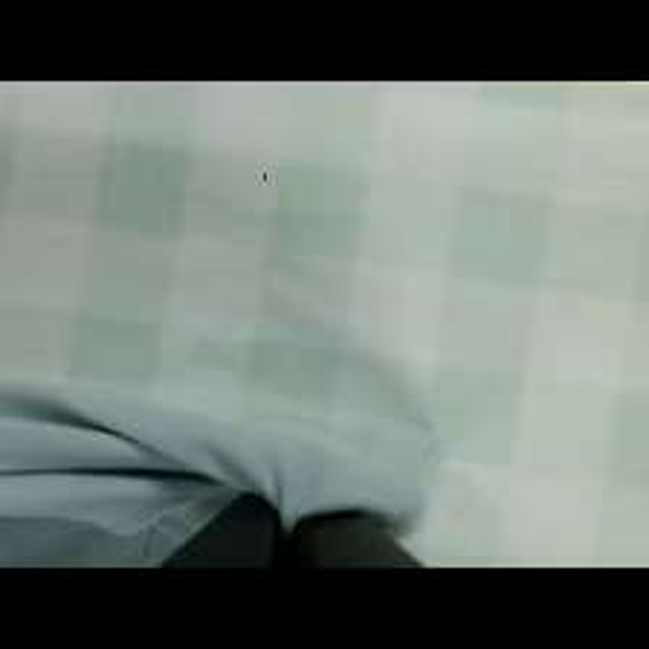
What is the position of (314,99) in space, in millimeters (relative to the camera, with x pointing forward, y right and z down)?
(296, 14, -116)

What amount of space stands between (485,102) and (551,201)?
0.173 feet

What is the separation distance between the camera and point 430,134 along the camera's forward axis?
0.964 ft

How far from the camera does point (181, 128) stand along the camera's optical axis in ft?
0.971

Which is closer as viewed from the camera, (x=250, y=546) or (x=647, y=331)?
(x=250, y=546)

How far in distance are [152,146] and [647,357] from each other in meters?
0.232

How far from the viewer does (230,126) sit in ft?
0.969

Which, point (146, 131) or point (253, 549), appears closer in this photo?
point (253, 549)

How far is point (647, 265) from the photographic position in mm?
288

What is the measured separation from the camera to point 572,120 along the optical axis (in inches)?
11.53

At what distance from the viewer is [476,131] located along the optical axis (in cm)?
29.4

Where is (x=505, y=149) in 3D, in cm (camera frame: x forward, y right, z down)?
(29.3, 9.9, -9.3)

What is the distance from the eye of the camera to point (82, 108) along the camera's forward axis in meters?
0.298

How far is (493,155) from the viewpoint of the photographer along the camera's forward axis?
0.961 ft

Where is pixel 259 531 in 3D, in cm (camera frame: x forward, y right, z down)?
(14.9, -0.5, 3.8)

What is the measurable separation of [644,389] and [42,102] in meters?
0.288

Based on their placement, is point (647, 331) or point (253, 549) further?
point (647, 331)

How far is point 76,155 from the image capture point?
0.973 feet

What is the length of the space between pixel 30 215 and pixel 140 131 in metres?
0.062
